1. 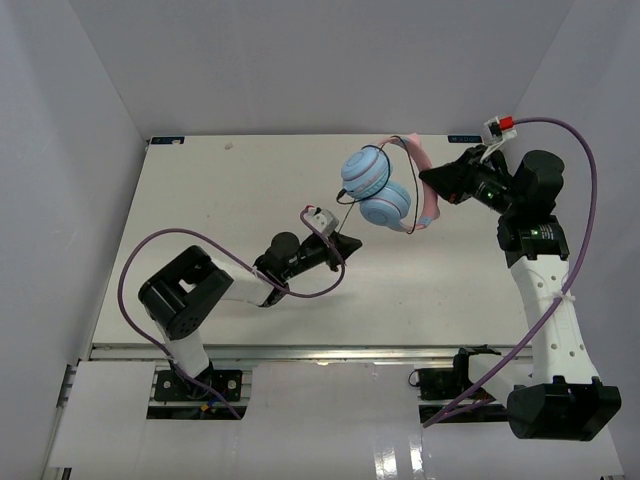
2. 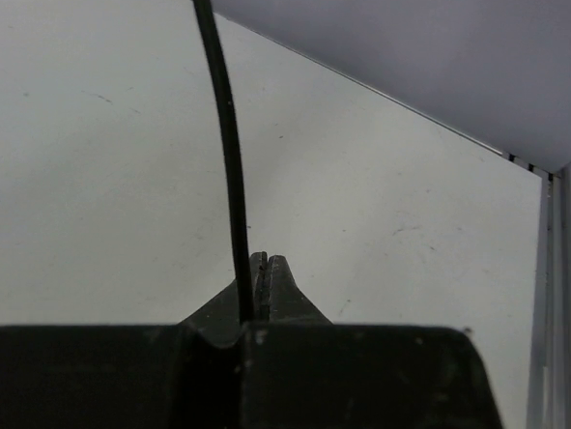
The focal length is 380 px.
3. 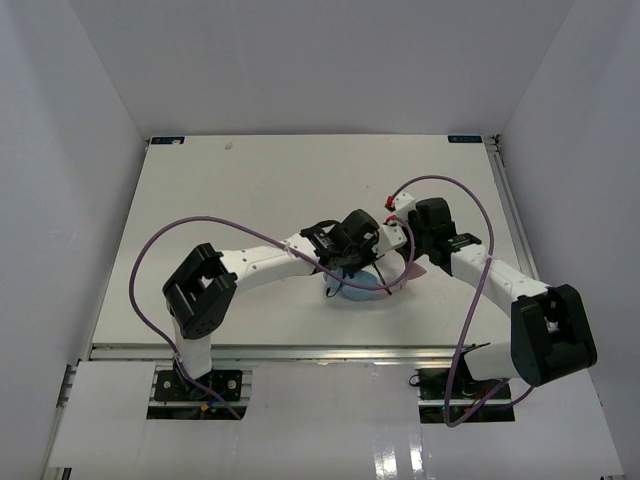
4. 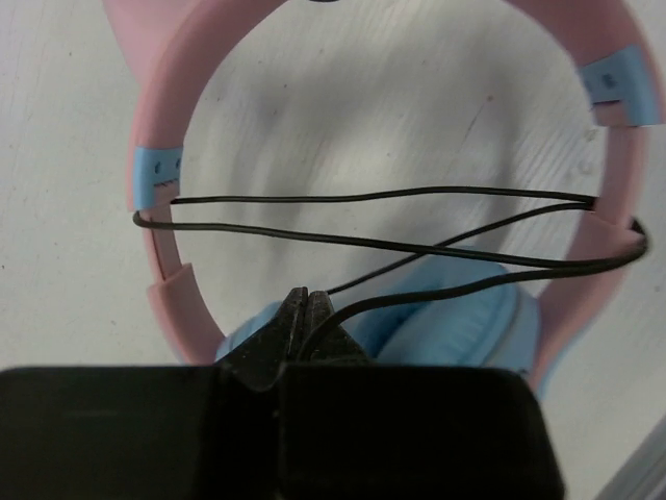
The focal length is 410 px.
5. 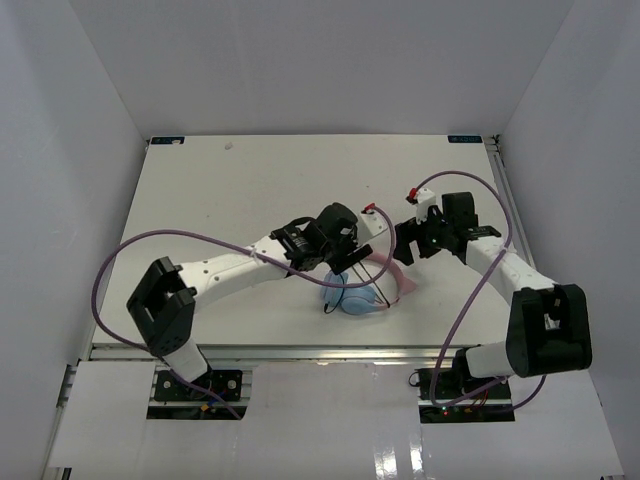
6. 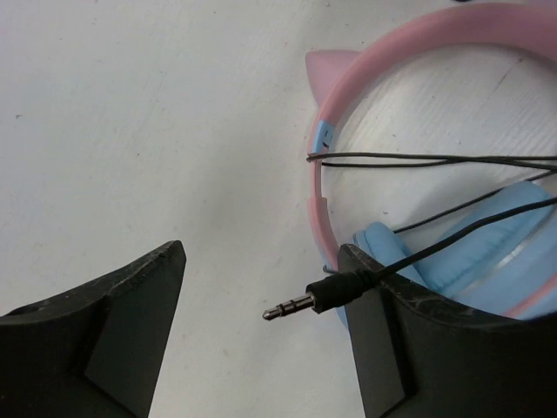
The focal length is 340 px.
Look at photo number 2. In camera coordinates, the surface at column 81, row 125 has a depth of 35.8 centimeters.
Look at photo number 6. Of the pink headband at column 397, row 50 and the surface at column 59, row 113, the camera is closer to the pink headband at column 397, row 50.
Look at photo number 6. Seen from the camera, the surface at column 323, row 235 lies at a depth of 24.3 centimeters.
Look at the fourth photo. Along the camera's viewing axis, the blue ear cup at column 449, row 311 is 13.5 centimeters out.
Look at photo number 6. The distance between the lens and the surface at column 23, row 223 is 37.3 centimeters.
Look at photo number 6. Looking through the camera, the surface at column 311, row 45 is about 24.6 centimeters away.
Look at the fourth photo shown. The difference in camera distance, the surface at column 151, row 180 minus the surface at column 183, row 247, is -9.0 centimeters.
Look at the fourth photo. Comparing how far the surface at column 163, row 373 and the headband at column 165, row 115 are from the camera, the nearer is the surface at column 163, row 373.
